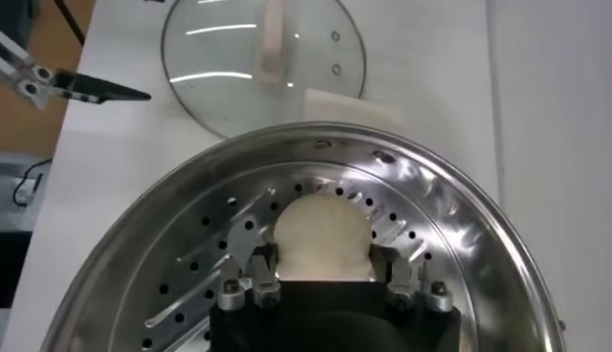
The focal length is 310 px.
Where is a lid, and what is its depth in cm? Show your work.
Location: (251, 52)
Edge pixels: (164, 68), (364, 68)
Apparent span = 364 - 164 = 200 px
Actual span ≈ 27.2 cm
Distance from the camera = focal length * actual span / apparent span = 310 * 27.2 / 200 = 42.2 cm
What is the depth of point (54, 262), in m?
0.34
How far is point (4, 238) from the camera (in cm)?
66.4
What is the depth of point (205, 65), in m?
0.41
